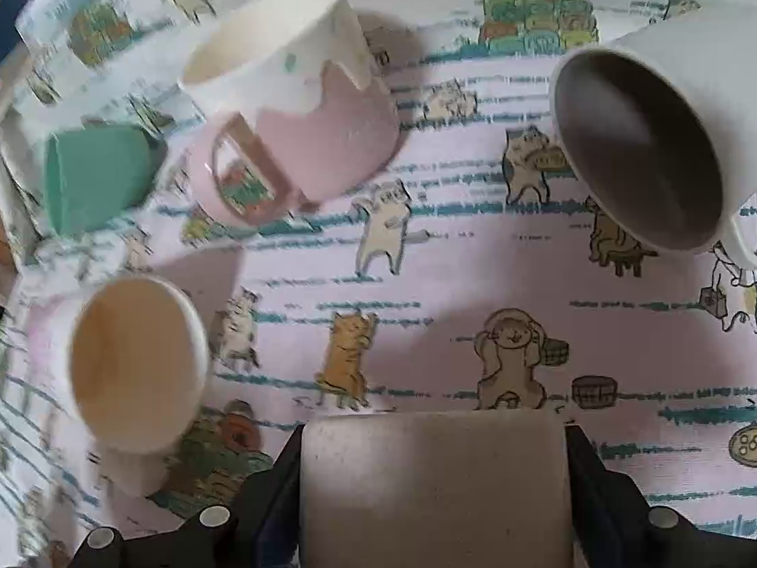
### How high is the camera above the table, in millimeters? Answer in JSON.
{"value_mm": 152}

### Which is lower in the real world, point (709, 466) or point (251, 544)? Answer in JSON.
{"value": "point (709, 466)"}

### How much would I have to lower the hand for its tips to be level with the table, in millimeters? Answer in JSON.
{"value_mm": 22}

